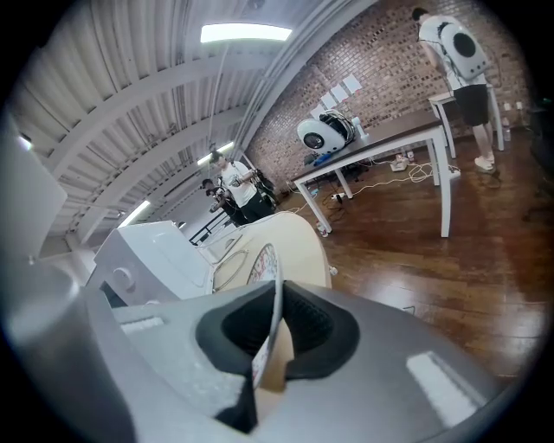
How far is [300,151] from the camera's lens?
2942mm

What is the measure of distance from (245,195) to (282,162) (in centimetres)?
241.0

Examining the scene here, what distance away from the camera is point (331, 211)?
5.559 ft

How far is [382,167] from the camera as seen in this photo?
1.662 meters

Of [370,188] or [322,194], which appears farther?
[322,194]

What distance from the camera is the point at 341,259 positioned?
0.999 metres

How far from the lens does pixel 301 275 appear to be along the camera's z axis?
18.6cm

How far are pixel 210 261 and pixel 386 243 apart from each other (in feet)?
3.685

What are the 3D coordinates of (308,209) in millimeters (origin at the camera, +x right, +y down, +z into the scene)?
(498, -163, 2304)

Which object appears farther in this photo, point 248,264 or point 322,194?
point 322,194

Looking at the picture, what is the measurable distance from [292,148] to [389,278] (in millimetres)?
3229

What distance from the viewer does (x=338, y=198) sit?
164.2cm

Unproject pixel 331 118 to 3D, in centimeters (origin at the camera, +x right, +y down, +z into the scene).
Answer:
(43.8, -86.4, 91.8)

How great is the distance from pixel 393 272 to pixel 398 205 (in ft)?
2.284

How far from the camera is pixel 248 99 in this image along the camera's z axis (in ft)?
8.110

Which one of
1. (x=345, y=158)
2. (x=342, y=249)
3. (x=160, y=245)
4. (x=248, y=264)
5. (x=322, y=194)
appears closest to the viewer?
(x=160, y=245)

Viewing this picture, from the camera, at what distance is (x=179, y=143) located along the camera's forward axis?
198.4 centimetres

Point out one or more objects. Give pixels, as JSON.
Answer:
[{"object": "microwave", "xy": [151, 252]}, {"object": "plate", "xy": [262, 264]}]
